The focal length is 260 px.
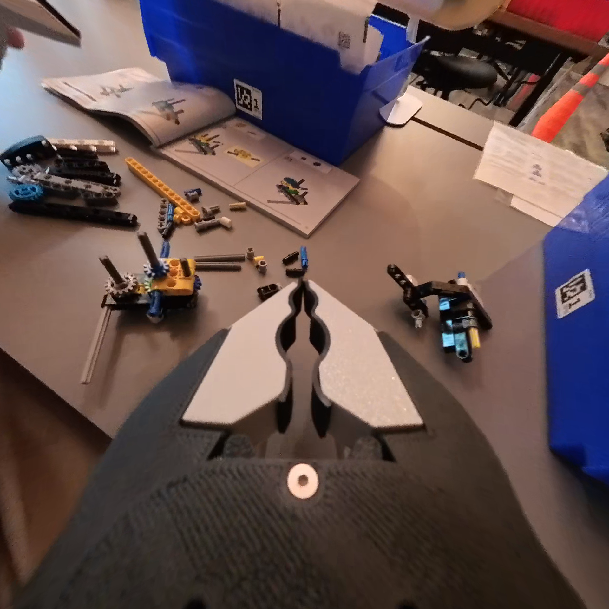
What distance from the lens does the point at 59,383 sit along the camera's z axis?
0.14 metres

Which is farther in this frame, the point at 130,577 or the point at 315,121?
the point at 315,121

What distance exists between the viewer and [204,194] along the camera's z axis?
9.86 inches

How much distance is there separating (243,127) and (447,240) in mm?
283

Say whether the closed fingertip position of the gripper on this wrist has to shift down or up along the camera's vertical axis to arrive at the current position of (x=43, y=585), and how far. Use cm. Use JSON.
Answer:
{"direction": "down", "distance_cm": 5.9}

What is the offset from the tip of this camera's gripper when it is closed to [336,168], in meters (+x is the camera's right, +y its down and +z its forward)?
(0.039, -0.152, 0.160)

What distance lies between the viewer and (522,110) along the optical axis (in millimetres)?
1434

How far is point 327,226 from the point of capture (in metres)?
0.26

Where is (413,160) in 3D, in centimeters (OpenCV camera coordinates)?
(15.7, -20.7, 36.7)

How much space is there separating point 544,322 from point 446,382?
5.35 inches

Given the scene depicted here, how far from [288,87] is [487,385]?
345mm

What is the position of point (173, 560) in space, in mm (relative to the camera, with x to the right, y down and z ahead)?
(-21, 40, 40)

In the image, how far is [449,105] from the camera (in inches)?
20.59

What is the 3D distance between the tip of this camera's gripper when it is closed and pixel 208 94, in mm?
309

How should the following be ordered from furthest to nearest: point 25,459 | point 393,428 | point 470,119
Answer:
point 470,119 > point 25,459 > point 393,428

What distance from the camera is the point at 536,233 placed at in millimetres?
319

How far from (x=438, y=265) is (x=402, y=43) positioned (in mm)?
333

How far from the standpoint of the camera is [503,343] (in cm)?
21.6

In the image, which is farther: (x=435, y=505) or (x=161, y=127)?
(x=161, y=127)

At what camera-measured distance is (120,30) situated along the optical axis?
43.4 centimetres

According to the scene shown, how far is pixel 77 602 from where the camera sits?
3.7cm

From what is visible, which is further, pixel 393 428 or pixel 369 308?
pixel 369 308

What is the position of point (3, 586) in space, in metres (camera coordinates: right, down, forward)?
(-0.130, 0.122, 0.111)

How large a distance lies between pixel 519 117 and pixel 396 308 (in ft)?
6.59

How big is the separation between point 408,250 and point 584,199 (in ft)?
0.66

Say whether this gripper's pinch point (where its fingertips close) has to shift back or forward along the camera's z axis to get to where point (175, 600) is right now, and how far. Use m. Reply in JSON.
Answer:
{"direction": "back", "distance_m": 0.116}

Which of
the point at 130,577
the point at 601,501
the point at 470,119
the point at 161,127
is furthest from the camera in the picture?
the point at 470,119
